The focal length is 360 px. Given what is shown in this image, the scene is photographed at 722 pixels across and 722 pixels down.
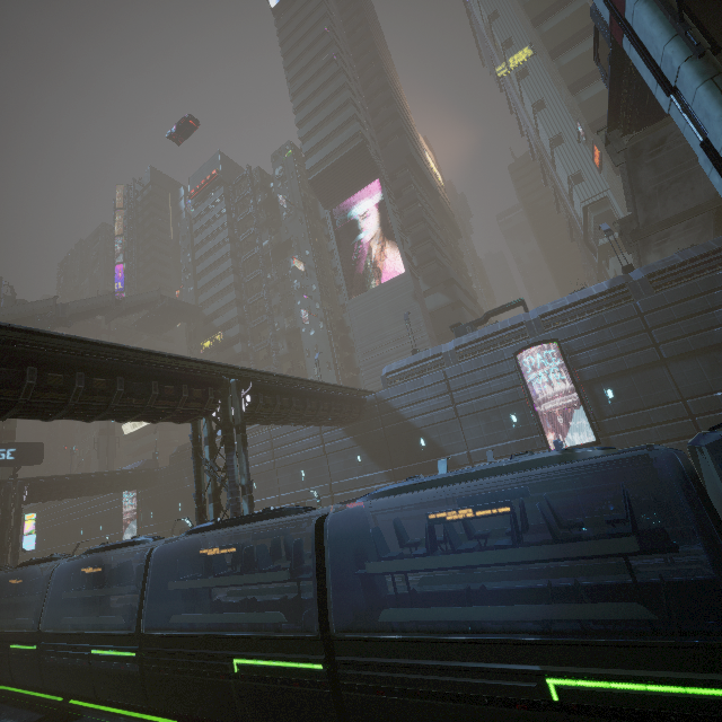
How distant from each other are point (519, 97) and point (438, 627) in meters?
66.4

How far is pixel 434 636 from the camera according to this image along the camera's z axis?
742cm

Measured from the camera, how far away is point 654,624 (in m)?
6.98

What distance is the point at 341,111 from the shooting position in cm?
4866

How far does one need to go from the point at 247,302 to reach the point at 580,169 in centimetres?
4740

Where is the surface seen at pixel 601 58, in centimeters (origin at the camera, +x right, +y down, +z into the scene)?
(2692, -3385, 4034)

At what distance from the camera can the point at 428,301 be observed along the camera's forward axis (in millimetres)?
43625

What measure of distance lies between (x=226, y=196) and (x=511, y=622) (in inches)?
2795

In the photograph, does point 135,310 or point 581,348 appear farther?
point 135,310

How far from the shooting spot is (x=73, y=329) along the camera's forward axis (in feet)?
211

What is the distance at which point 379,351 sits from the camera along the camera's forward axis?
42.6m

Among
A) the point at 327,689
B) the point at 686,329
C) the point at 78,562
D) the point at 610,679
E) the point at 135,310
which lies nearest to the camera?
the point at 610,679

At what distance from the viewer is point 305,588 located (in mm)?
12156

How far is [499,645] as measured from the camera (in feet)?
22.4

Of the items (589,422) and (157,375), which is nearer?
(157,375)

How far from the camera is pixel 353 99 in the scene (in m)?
48.7

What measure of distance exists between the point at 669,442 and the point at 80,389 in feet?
89.9

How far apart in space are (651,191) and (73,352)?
3186 cm

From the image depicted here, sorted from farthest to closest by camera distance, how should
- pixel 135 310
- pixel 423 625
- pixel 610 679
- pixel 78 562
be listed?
pixel 135 310
pixel 78 562
pixel 423 625
pixel 610 679

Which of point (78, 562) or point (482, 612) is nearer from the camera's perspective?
point (482, 612)

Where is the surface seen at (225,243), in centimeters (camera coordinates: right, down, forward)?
(-2290, -1986, 6081)

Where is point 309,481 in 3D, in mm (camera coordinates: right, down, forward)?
(-4481, 10489, 31516)

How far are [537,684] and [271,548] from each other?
28.0ft
